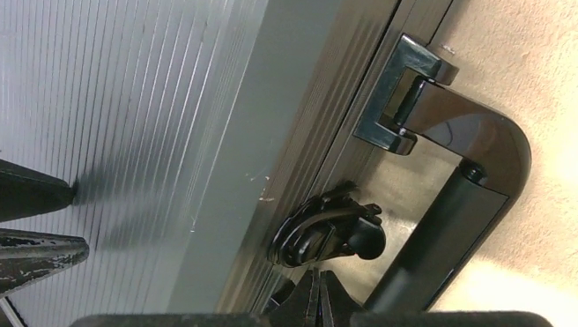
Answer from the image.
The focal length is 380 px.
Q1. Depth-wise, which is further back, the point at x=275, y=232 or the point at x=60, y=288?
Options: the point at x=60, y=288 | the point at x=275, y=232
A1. the point at x=60, y=288

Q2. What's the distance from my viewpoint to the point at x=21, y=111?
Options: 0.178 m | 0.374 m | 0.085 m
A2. 0.178 m

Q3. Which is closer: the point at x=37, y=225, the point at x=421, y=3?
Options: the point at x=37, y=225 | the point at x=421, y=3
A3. the point at x=421, y=3

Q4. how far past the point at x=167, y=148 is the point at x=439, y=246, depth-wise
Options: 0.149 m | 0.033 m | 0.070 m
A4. 0.033 m

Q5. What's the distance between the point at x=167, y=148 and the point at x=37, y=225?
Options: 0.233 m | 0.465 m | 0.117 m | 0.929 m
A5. 0.117 m

